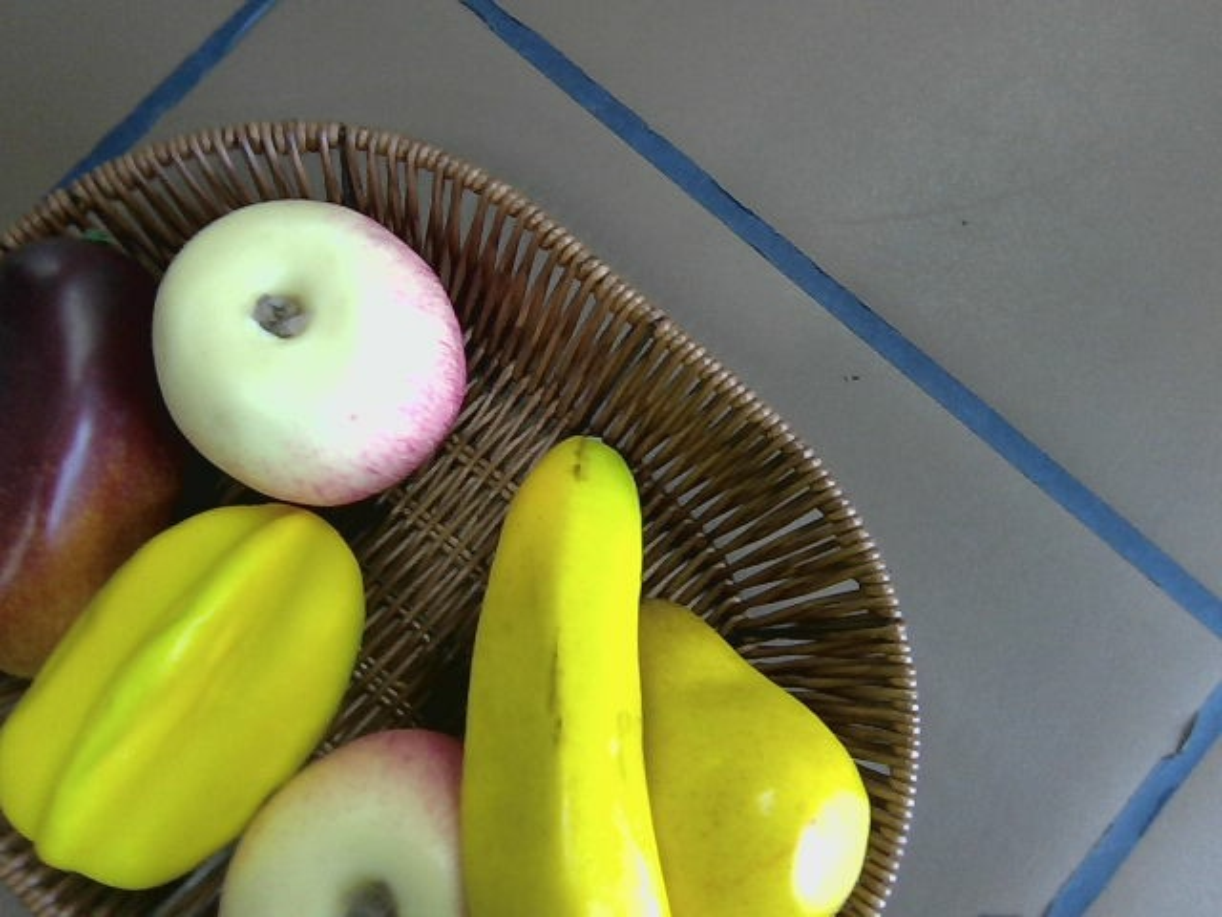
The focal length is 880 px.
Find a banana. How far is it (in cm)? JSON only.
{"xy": [558, 826], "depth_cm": 18.2}
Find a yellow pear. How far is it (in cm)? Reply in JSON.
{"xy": [757, 793], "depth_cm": 20.2}
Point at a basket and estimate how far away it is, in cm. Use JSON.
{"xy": [757, 539], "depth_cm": 26.7}
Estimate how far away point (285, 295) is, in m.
0.22
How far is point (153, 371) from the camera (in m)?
0.24
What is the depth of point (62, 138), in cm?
30.4
